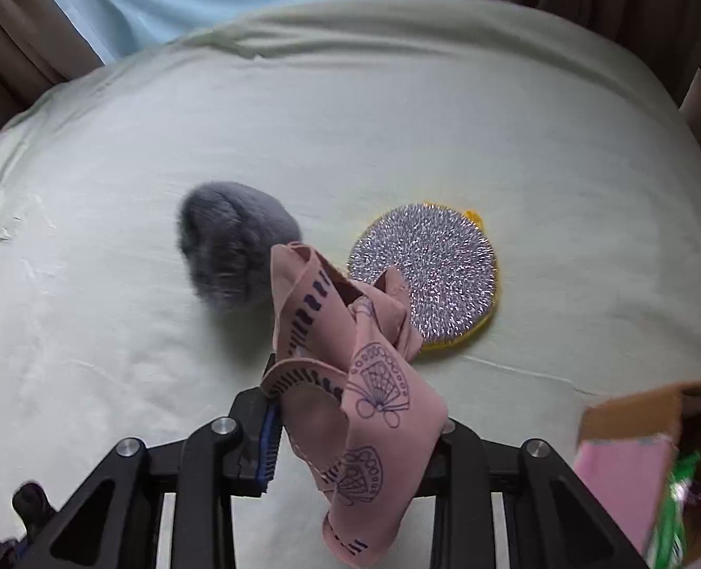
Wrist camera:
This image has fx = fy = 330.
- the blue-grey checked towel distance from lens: No blue-grey checked towel visible
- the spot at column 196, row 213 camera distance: 0.163 m
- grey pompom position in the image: column 235, row 256
